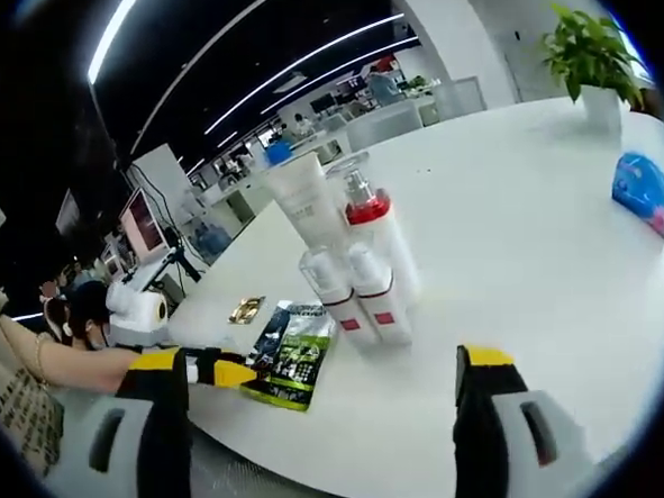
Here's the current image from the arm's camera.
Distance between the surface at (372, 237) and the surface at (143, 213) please 78.7 cm
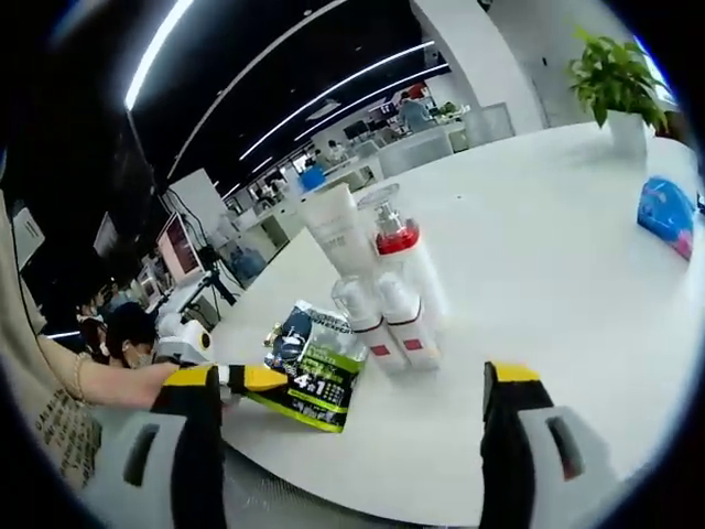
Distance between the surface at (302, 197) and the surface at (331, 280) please 257.6 cm
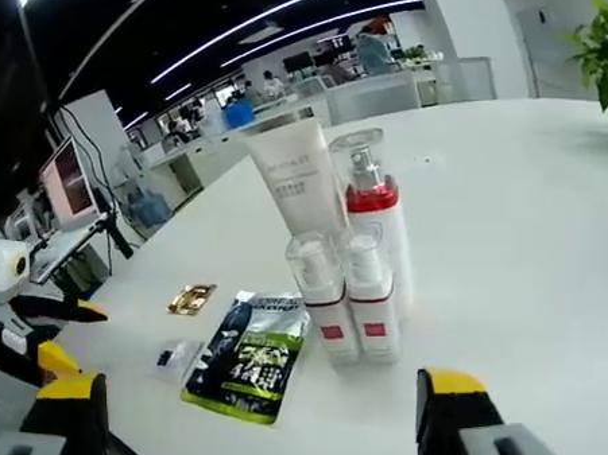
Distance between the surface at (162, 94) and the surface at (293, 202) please 586.3 cm
